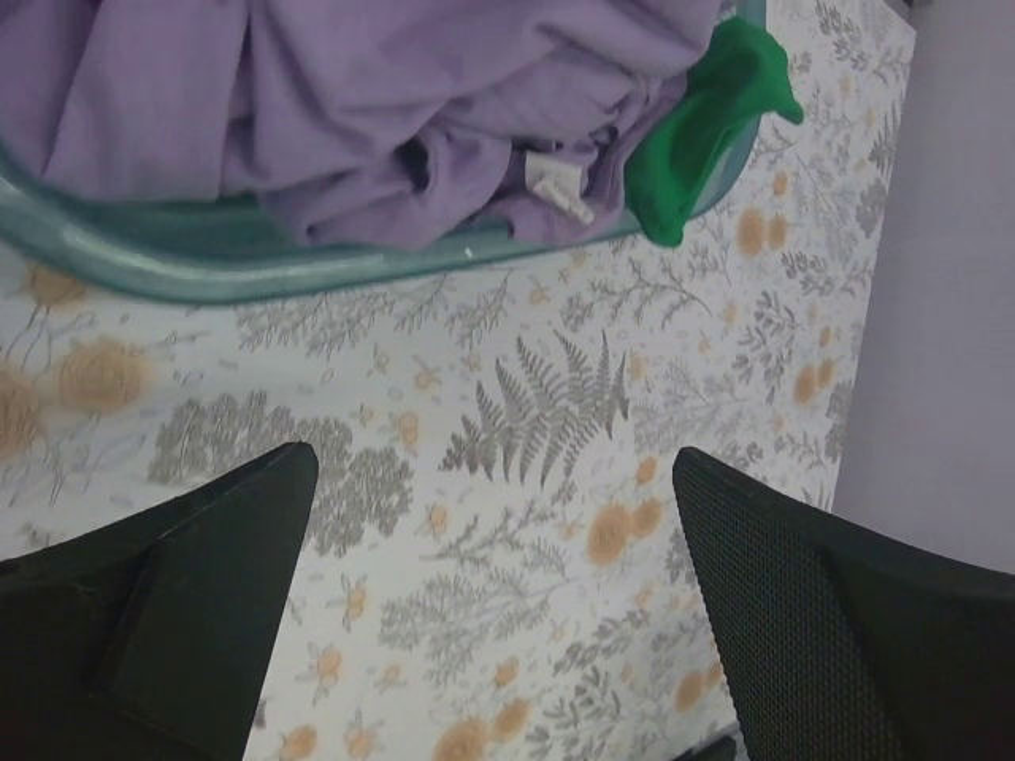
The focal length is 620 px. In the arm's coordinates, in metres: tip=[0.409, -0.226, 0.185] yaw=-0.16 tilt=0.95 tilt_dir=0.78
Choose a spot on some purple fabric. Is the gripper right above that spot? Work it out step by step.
Purple fabric: at (287, 102)
Spot straight below the gripper: (254, 380)
Gap right in the image: about -0.022 m (measured parallel to the ground, though from here the point appears right of the landing spot)
Gap up in the image: about 0.091 m
Image right, in the arm's axes = (cos(yaw), sin(yaw)) = (cos(-0.16), sin(-0.16)) = (0.987, -0.159)
Image up, in the arm's axes = (-sin(yaw), cos(yaw)) = (0.159, 0.987)
Move = gap right * image right + gap up * image up = -0.022 * (0.987, -0.159) + 0.091 * (0.159, 0.987) = (-0.007, 0.093) m
Goal = tip + move = (0.409, -0.226) + (-0.007, 0.093) = (0.402, -0.133) m
Distance to move = sqrt((-0.007)^2 + 0.093^2) = 0.093 m
Lined up (within 0.02 m)? 0.093 >= 0.02, so no
